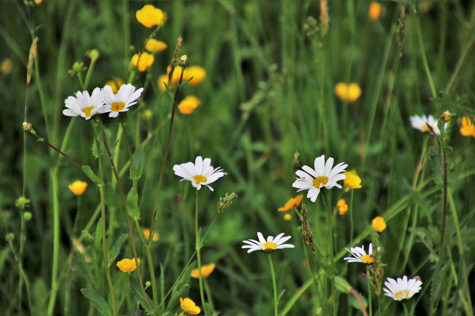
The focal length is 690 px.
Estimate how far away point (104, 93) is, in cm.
55.0
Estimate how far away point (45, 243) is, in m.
0.787
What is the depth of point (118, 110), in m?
0.551
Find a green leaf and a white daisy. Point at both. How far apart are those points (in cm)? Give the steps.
Green leaf: at (133, 204), depth ~ 55.2 cm
White daisy: at (320, 177), depth ~ 56.8 cm
Offset across the image ~ 15.3 cm
Depth offset = 56.8 - 55.2 = 1.6 cm
Total distance = sqrt(offset across the image**2 + depth offset**2) = sqrt(15.3**2 + 1.6**2) = 15.4 cm
